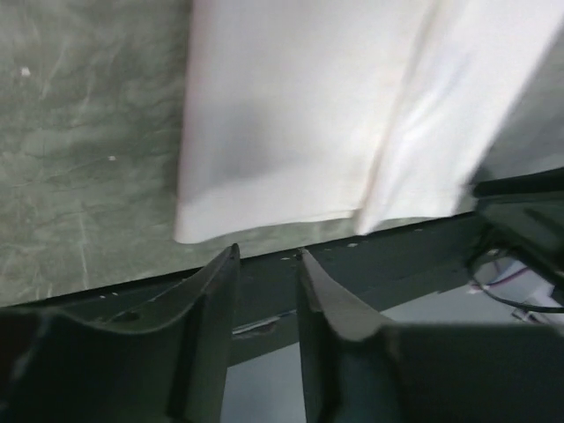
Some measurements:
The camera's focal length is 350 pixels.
<question>How far are the tips of the gripper jaws from the white cloth at (331, 109)?</question>
<answer>Roughly 3.8 inches.</answer>
